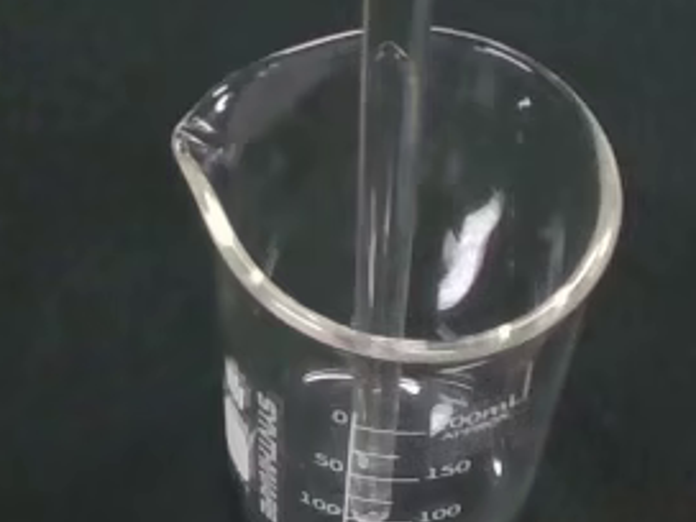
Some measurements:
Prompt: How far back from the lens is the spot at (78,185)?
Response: 0.376 m

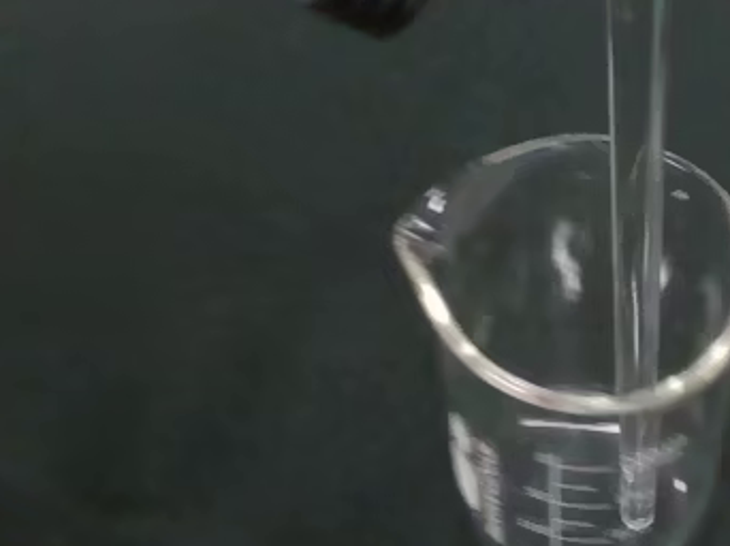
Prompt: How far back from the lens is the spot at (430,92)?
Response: 0.428 m

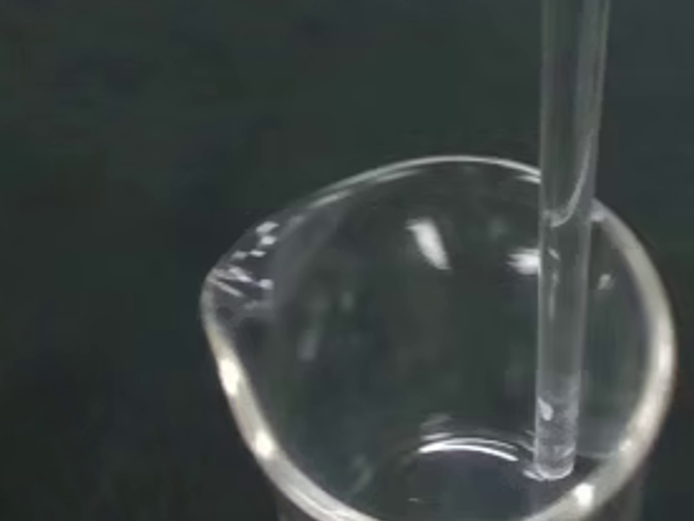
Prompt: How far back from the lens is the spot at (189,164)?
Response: 0.379 m

